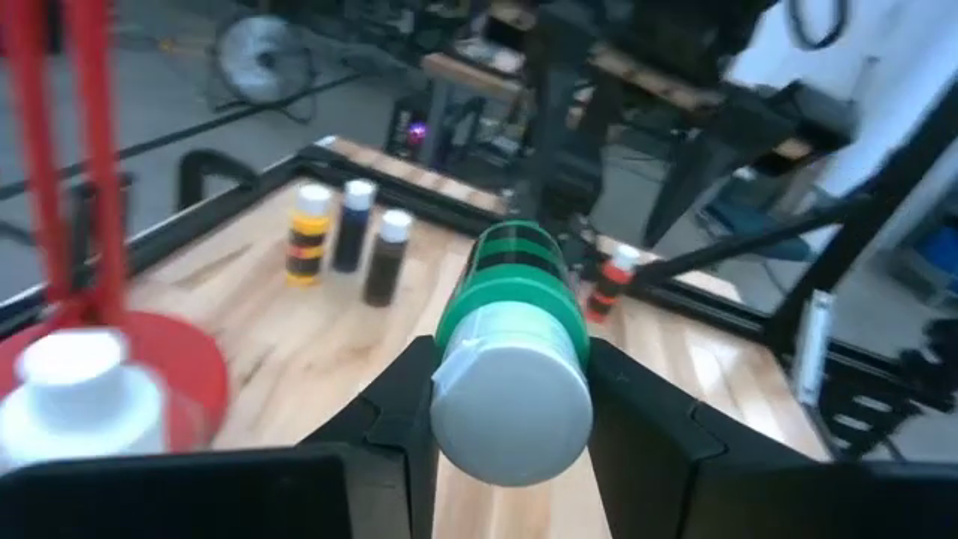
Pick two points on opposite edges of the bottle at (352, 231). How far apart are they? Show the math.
True span: about 10.0 cm
Edges: (346, 271), (361, 181)
Apparent span = sqrt((361 - 346)^2 + (271 - 181)^2) = 91 px
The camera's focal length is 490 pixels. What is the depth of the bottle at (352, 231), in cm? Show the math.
Depth = focal length * true span / apparent span = 490 * 10.0 / 91 = 53.8 cm
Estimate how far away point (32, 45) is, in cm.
21.8
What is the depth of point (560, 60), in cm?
21.5
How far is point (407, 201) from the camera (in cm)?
70.4
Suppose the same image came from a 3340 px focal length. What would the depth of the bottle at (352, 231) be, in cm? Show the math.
Depth = focal length * true span / apparent span = 3340 * 10.0 / 91 = 367.0 cm
